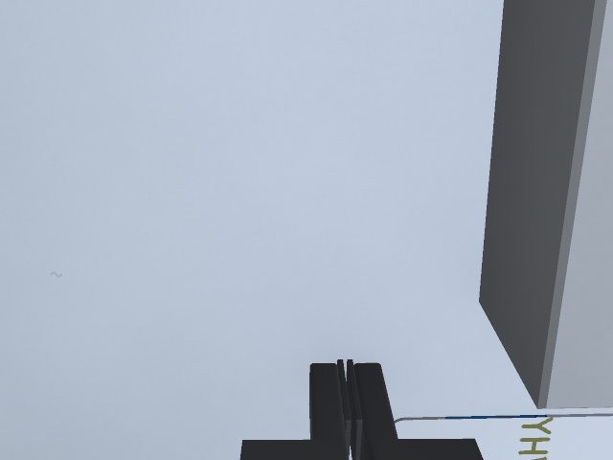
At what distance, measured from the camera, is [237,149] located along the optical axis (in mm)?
92

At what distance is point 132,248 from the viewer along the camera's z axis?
0.100m

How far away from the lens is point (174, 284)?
0.336ft

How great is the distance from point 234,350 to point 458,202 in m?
0.052

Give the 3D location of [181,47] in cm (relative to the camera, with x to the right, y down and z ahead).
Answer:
(-2.0, -2.9, 8.6)

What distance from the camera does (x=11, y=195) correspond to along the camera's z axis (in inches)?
3.79

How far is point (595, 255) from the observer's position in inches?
2.52

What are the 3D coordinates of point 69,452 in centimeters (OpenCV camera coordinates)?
(-5.3, 4.9, 11.9)

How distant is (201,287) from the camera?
0.336 ft

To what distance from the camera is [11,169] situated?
0.095m

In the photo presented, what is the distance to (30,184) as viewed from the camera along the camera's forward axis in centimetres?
9.6

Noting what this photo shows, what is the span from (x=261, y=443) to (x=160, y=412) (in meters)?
0.041

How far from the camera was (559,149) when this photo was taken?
0.064 m

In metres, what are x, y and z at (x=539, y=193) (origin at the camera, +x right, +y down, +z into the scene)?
(0.031, -0.005, 0.070)
